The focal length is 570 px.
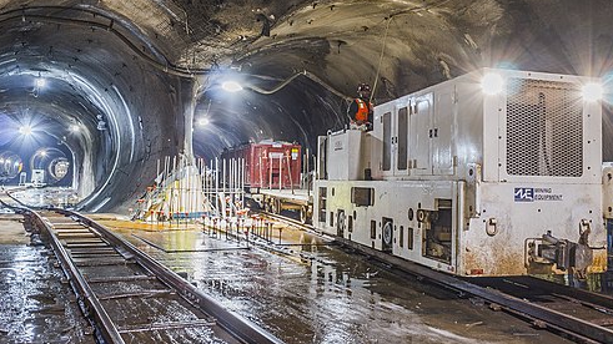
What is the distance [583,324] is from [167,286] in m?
4.49

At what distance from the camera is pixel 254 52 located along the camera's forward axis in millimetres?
15824

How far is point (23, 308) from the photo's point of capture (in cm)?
576

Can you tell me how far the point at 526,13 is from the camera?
10.4 meters

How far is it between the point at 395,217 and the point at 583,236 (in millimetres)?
2301

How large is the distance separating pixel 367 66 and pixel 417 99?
360 inches

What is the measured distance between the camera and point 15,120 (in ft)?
112

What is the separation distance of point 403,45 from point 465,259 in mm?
9582

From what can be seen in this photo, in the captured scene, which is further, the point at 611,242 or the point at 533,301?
the point at 611,242

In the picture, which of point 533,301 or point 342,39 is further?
point 342,39

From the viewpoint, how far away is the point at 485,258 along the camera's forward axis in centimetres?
584

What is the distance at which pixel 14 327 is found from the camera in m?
5.07

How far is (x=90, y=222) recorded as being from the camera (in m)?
13.9

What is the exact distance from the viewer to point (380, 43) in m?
14.8

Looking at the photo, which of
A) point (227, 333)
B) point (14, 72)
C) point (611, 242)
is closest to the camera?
point (227, 333)

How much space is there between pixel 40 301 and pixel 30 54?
13.1 metres

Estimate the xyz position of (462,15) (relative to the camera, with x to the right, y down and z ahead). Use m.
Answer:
(3.25, -3.27, 11.61)

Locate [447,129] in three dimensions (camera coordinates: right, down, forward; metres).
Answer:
(1.67, -0.51, 6.61)

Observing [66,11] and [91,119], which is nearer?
[66,11]

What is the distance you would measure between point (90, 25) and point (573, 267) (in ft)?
40.6

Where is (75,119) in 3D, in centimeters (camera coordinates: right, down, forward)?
(-1167, -271, 2927)

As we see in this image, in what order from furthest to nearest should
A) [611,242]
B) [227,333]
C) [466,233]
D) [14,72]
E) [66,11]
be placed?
[14,72] → [66,11] → [611,242] → [466,233] → [227,333]

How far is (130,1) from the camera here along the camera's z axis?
1241 cm
